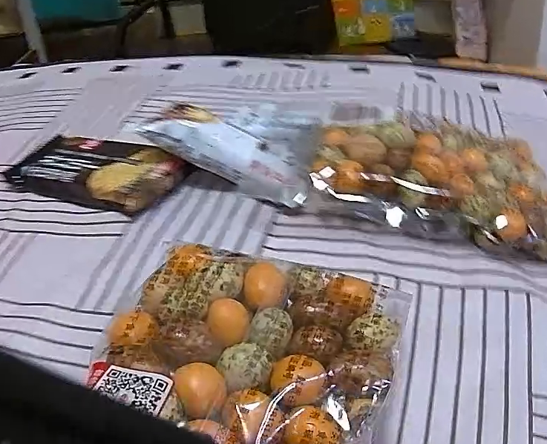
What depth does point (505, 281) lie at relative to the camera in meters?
0.246

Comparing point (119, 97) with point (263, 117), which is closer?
point (263, 117)

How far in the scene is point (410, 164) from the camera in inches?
10.47

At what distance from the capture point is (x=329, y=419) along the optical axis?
13.7cm

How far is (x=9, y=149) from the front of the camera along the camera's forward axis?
38.5cm

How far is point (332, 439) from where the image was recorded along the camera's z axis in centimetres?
13.4

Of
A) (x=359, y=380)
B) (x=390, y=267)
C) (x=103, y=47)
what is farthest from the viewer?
(x=103, y=47)

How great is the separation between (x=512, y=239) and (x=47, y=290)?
226 millimetres

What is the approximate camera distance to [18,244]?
0.289 metres

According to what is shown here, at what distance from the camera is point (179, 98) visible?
0.420 m

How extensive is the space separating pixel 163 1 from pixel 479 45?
3.208ft

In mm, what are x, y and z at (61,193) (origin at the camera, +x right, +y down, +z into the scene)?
(-125, -20, 316)

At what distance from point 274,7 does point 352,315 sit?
1484 millimetres

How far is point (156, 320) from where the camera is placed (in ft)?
0.510

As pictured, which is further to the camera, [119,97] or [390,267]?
[119,97]

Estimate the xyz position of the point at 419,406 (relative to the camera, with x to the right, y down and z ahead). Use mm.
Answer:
(57, 67, 196)

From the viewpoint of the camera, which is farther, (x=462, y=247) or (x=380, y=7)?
(x=380, y=7)

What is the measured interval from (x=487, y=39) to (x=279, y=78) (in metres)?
1.369

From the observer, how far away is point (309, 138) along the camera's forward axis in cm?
30.3

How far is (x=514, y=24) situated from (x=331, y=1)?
52.4 cm

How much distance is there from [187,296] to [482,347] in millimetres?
130

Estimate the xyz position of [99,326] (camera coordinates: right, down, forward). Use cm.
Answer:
(-7.7, 4.5, 23.3)

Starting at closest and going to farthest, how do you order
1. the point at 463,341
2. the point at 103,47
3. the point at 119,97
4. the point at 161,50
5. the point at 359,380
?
the point at 359,380, the point at 463,341, the point at 119,97, the point at 103,47, the point at 161,50
